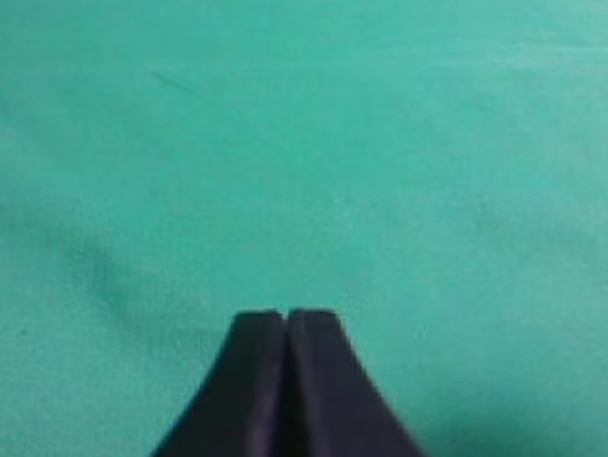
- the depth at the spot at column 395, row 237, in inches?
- About 12.3 in.
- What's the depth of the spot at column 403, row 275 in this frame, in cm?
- 30.2 cm or so.
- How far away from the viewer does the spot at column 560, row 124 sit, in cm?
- It's roughly 35.0 cm from the lens.
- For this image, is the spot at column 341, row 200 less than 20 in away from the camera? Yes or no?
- yes
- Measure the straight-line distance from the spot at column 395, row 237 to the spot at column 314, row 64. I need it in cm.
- approx 9.7 cm
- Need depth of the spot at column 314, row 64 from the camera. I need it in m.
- About 0.377 m from the camera.
